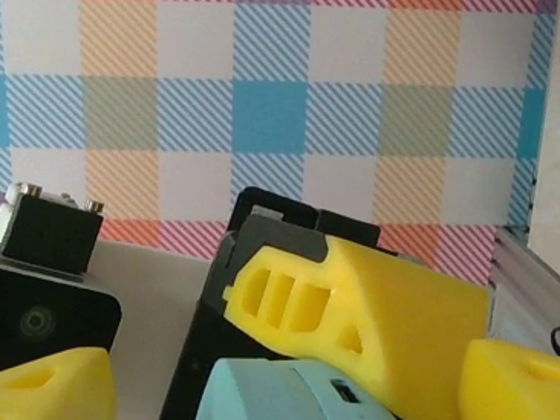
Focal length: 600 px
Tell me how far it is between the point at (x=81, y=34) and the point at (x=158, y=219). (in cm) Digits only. 23.6
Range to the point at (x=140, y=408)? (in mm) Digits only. 174
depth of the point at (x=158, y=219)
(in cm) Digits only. 73.8
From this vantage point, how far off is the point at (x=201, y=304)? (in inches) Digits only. 6.5
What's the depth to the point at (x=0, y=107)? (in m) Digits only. 0.686
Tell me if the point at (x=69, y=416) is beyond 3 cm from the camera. Yes
